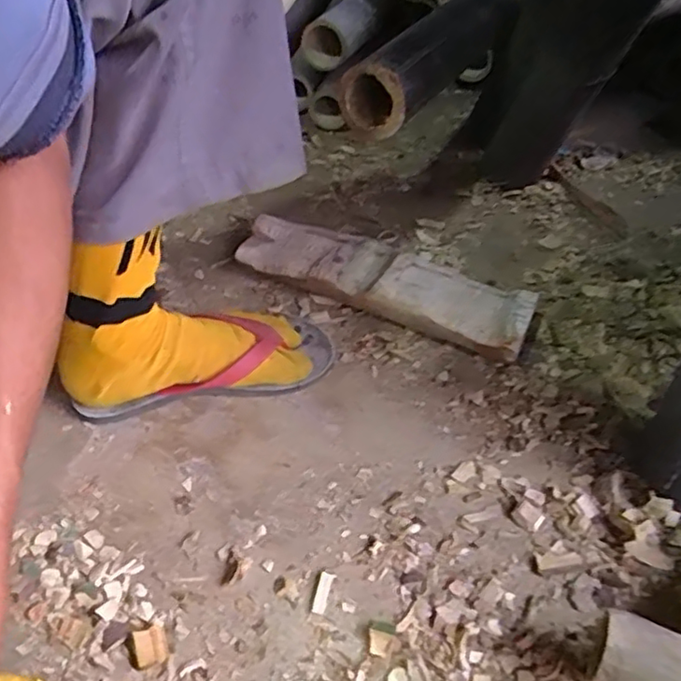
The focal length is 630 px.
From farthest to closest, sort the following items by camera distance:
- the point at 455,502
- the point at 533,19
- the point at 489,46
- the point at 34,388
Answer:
the point at 489,46 → the point at 533,19 → the point at 455,502 → the point at 34,388

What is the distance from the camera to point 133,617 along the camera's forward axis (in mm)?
444

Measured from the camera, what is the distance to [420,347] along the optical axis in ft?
1.962

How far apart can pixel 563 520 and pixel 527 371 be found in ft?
0.462

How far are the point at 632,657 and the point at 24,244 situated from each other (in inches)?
15.10

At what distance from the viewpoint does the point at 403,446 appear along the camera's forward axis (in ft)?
1.727

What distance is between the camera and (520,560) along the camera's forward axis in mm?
457

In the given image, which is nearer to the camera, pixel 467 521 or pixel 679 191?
pixel 467 521

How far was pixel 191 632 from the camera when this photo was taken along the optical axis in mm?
437

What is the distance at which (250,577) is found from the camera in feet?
1.510

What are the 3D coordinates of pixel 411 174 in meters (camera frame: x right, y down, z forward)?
(0.089, -0.208, 0.782)

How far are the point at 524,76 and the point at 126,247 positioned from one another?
1.978ft

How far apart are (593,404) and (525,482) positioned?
0.094 meters

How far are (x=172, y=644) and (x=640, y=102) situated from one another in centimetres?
81.2

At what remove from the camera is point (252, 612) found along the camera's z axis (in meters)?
0.447

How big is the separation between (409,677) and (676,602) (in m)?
0.187

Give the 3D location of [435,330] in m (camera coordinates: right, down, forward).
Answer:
(0.087, -0.009, 0.575)

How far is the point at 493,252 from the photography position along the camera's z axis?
686 millimetres

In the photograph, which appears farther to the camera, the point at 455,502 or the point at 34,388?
the point at 455,502

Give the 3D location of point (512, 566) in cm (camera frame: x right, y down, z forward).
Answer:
(12.4, 16.3, 45.5)

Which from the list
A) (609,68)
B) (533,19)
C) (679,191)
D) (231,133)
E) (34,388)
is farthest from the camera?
(533,19)

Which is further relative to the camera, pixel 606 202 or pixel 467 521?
pixel 606 202

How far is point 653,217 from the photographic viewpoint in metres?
0.667
